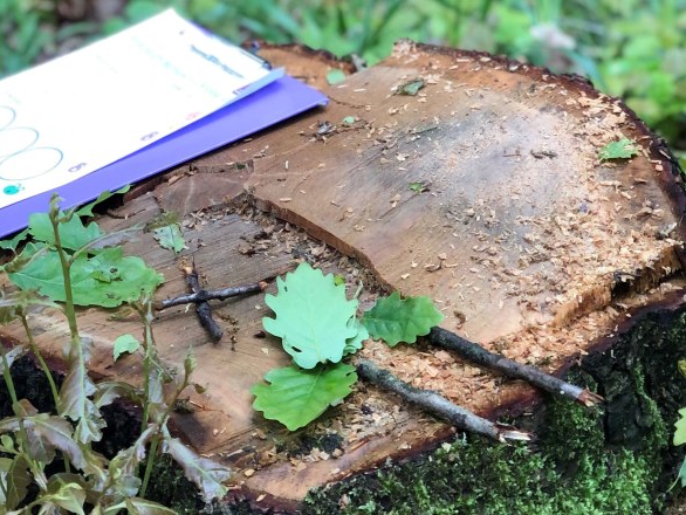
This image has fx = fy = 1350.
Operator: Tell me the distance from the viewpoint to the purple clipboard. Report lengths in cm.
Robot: The camera is 79.1 centimeters from the purple clipboard.
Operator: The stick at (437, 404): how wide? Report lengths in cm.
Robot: About 0.9 centimeters across.
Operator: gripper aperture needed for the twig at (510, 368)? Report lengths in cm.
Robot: roughly 0.7 centimeters
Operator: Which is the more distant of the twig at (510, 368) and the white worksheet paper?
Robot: The white worksheet paper, I'd say.
